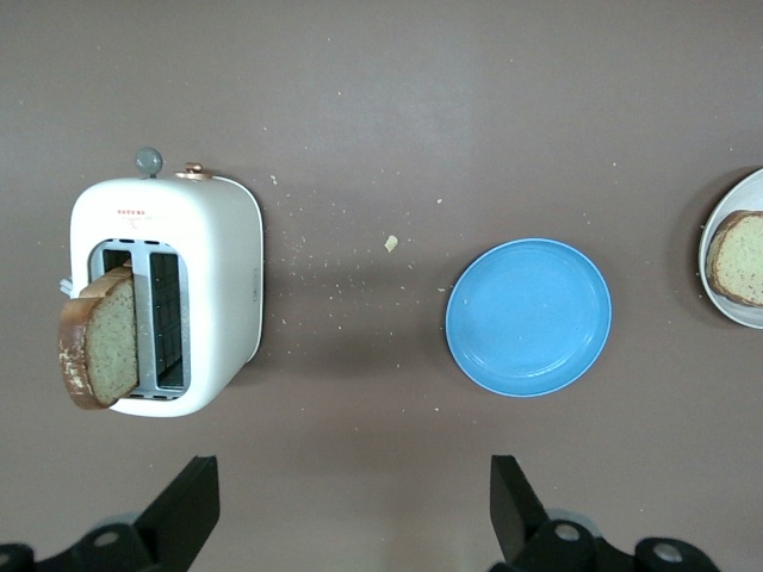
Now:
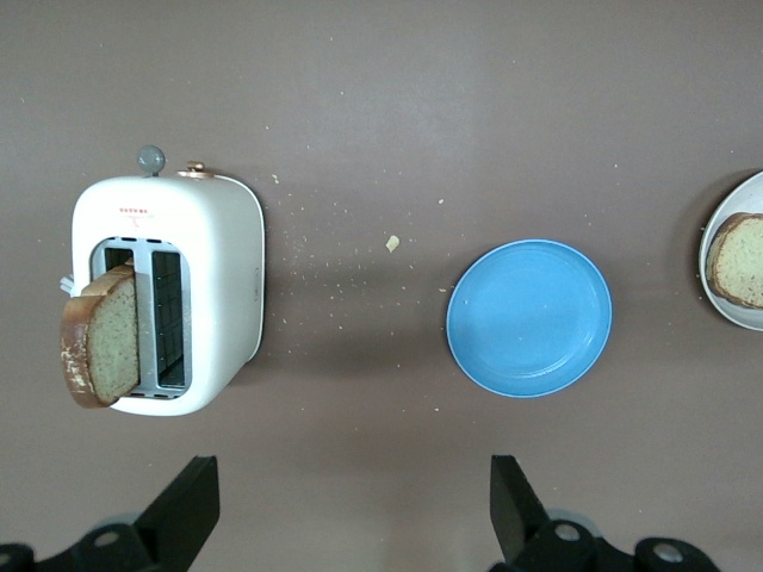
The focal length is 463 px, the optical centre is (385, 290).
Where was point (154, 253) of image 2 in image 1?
[152, 254]
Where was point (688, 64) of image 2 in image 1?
[686, 62]
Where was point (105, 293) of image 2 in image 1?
[103, 295]
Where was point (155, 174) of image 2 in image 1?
[153, 176]
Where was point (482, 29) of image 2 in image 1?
[479, 28]
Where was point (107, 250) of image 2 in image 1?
[106, 252]
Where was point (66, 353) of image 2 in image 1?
[64, 355]
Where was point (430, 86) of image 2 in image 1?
[428, 85]
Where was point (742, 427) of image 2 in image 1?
[742, 425]
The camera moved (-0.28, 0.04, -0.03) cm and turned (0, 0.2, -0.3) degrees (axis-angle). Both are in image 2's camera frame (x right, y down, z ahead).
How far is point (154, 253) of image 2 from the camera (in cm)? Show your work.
In image 1: (152, 254)
Lens distortion: small
Corrected for the turn = (152, 254) rotated by (0, -0.2, 0.3) degrees = (150, 253)
Shift in x = 150 − 154 = -4 px, too small to triangulate
Depth by eye ≈ 40.4 cm
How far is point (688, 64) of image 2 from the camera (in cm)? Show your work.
In image 1: (686, 62)
Lens distortion: small
Corrected for the turn = (686, 62) rotated by (0, -0.2, 0.3) degrees = (685, 64)
Shift in x = 685 − 688 = -3 px, too small to triangulate
Depth by eye ≈ 50.5 cm
